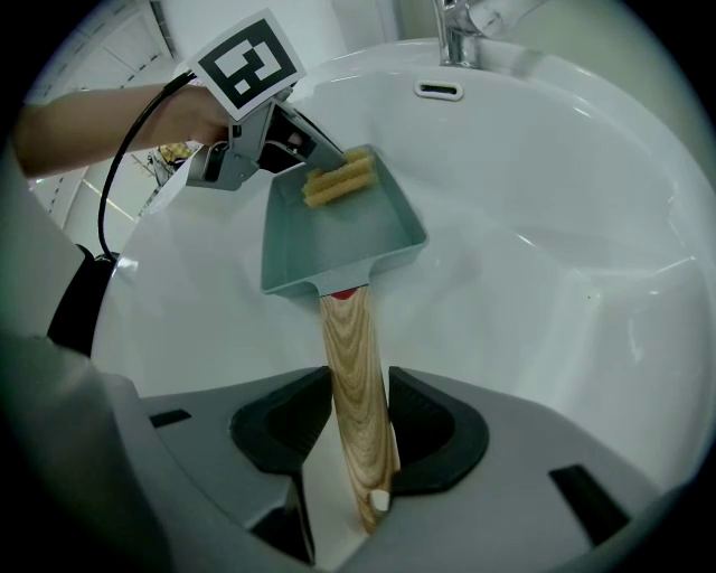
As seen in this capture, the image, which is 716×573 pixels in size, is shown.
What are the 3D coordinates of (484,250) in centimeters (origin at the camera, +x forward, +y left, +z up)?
(14.5, -12.7, 3.5)

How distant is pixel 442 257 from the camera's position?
156 mm

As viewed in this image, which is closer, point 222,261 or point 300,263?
point 300,263

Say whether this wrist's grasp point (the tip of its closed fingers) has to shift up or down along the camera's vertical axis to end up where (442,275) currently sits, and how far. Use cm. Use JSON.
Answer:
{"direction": "up", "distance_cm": 6.1}

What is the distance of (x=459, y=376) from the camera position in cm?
11.2

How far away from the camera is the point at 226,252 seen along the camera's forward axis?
0.226 m

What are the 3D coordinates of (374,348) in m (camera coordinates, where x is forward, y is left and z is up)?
(0.107, -0.010, -0.042)

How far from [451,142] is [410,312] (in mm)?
181

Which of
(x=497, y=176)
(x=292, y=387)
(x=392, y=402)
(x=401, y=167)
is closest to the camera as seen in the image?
(x=292, y=387)

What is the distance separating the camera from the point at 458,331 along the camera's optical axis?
126 millimetres

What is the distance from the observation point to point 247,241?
0.732 ft

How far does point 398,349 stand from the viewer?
0.441 feet

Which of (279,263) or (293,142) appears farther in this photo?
(279,263)

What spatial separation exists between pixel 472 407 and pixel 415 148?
0.800ft

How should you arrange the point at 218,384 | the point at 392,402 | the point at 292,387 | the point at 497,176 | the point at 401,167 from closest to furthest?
the point at 292,387 → the point at 392,402 → the point at 497,176 → the point at 218,384 → the point at 401,167

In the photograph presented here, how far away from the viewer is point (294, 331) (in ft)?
0.522

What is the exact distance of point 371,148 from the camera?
20.4cm

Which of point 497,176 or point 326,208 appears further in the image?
point 326,208

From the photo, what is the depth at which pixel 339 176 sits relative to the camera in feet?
0.609

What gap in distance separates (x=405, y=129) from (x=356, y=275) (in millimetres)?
192

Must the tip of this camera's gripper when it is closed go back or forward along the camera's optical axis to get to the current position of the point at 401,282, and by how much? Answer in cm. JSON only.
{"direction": "forward", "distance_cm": 5.1}

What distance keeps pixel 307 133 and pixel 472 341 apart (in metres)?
0.237

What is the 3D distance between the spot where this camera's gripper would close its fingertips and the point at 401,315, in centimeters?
6.5

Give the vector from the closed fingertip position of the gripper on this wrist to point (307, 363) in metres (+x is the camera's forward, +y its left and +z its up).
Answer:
(0.039, 0.041, -0.020)

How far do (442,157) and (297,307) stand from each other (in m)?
0.229

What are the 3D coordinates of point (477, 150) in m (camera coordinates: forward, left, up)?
(0.119, -0.116, 0.132)

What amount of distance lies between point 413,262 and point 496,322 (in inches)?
3.67
